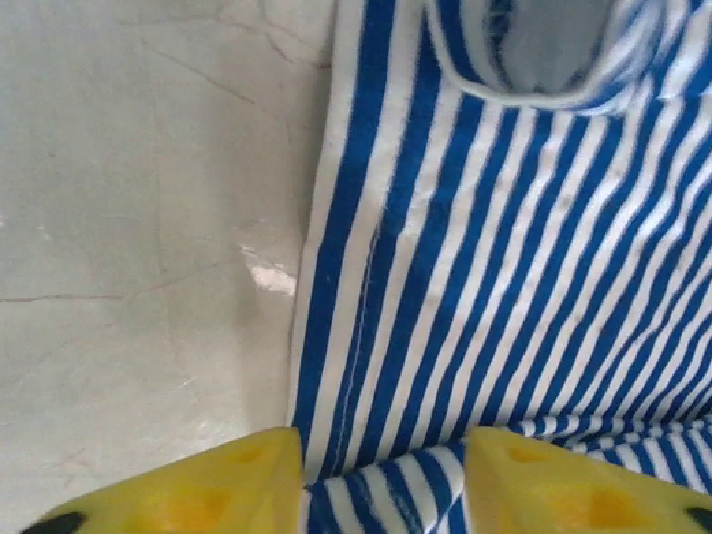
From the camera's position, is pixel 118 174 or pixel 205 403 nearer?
pixel 118 174

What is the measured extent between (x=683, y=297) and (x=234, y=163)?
0.13m

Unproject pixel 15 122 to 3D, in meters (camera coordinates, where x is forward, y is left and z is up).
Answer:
(0.075, 0.047, 0.020)

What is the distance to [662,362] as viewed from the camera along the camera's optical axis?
6.15 inches

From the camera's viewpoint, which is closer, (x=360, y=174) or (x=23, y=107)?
(x=23, y=107)

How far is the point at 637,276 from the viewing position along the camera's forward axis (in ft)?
0.44

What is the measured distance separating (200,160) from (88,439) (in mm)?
62

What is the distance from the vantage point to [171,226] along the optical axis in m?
0.09

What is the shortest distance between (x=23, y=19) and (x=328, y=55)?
4.1 cm

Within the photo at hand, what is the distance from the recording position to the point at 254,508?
0.07 metres

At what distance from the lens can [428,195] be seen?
10.2 cm

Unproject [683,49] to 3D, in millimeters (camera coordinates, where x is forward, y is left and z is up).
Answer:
(101, -65, 43)

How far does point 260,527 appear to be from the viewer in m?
0.07

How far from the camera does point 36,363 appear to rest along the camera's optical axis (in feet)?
0.31

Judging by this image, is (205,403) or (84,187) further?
(205,403)

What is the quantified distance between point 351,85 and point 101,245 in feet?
0.16

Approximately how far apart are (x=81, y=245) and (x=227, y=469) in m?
0.04

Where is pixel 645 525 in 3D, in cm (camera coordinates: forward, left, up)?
(6.1, -3.3, -3.0)

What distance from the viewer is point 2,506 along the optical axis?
0.359 feet

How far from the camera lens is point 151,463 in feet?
0.38
